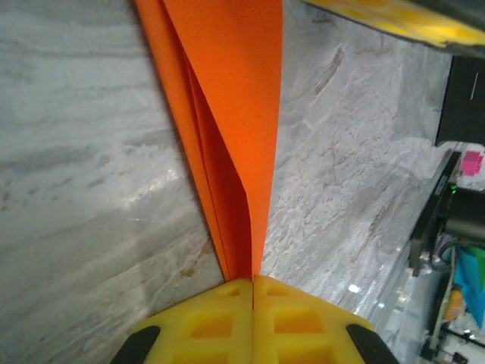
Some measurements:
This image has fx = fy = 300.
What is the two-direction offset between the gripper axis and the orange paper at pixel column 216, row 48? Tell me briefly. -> Just 0.8 cm left and 7.0 cm up.
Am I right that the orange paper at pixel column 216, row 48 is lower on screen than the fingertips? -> No.
